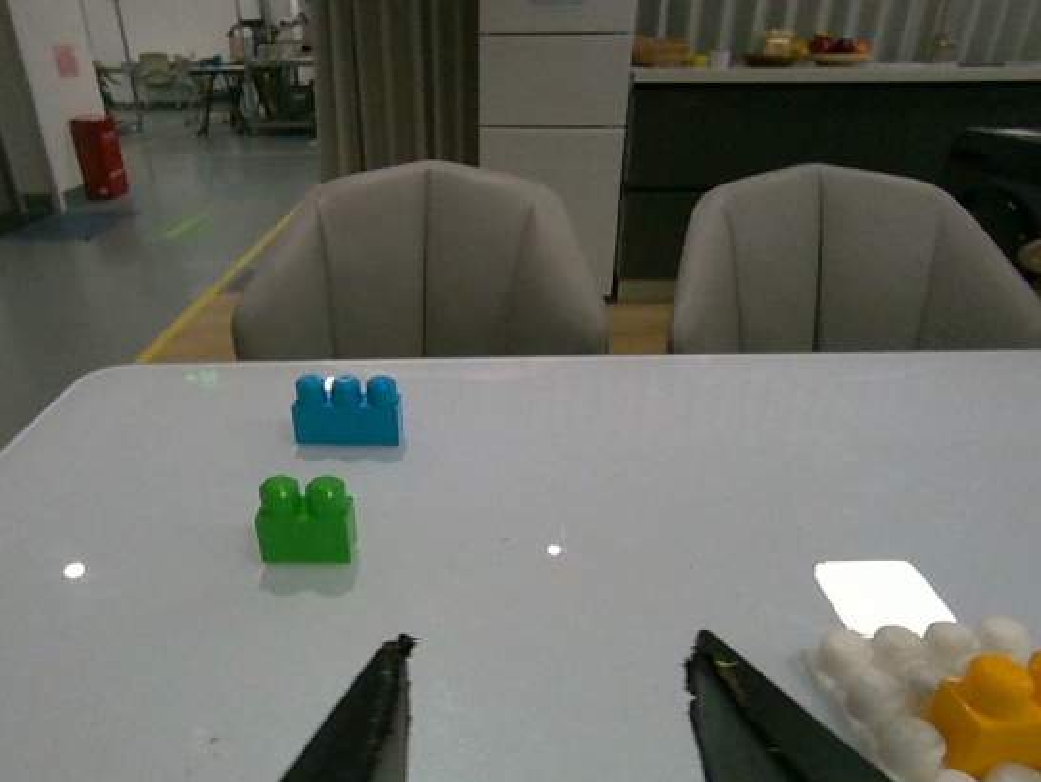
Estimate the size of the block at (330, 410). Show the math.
Physical size ≈ 9.7 cm
Endpoints: (292, 410), (400, 410)
Size in the image = 400 - 292 = 108 px
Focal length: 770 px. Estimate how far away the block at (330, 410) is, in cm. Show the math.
Distance from the camera = focal length * physical size / size in the image = 770 * 9.7 / 108 = 69.2 cm
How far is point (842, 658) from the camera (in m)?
0.419
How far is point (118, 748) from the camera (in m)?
0.407
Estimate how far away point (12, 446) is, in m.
0.720
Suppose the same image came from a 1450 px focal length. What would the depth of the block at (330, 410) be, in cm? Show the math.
Distance from the camera = focal length * physical size / size in the image = 1450 * 9.7 / 108 = 130.2 cm
